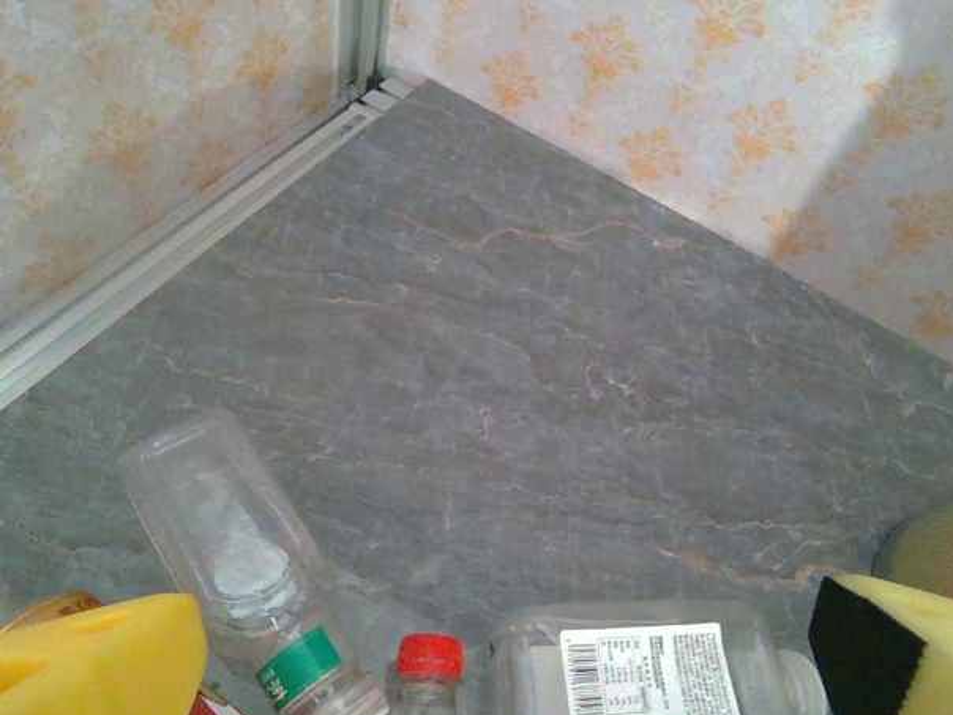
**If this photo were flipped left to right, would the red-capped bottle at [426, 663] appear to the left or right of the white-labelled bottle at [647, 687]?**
Right

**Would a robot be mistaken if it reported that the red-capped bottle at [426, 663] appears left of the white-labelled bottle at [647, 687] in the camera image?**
No

